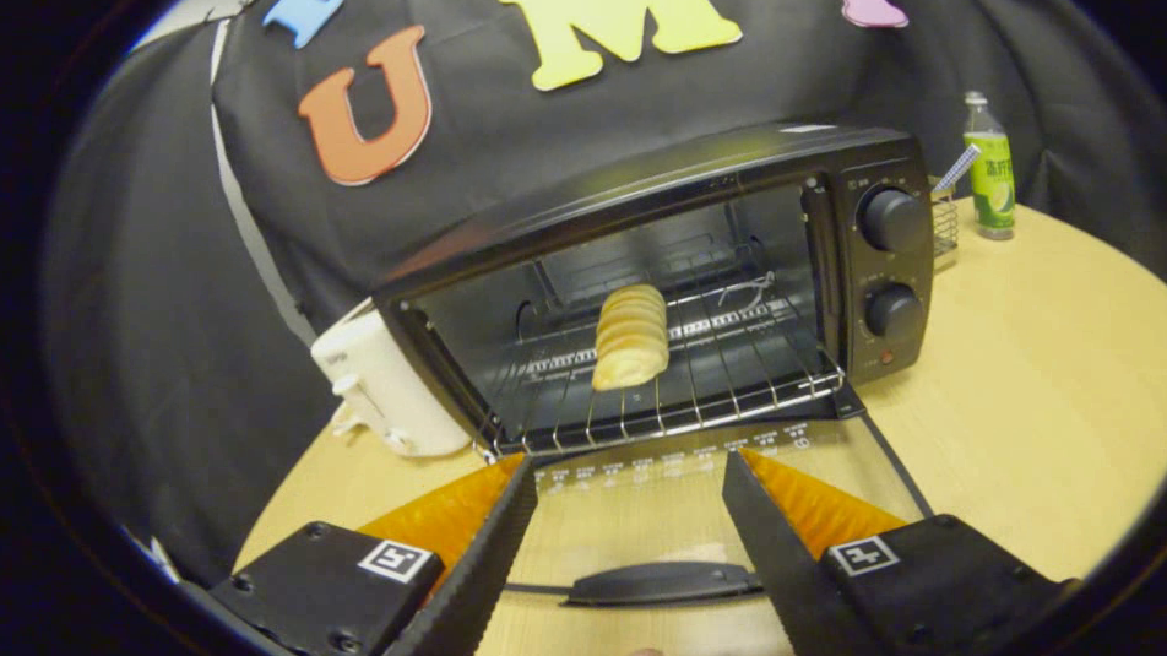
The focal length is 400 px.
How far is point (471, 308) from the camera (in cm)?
27.3
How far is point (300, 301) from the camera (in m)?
0.676
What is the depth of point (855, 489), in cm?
18.2
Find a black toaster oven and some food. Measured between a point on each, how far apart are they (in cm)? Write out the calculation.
Black toaster oven: pixel (743, 261), depth ≈ 36.5 cm
Food: pixel (634, 332), depth ≈ 22.5 cm
Gap in the image plane ≈ 12.5 cm
Depth gap = 36.5 - 22.5 = 14.0 cm
Distance = sqrt(gap in the image plane^2 + depth gap^2) = sqrt(12.5^2 + 14.0^2) = 18.8 cm
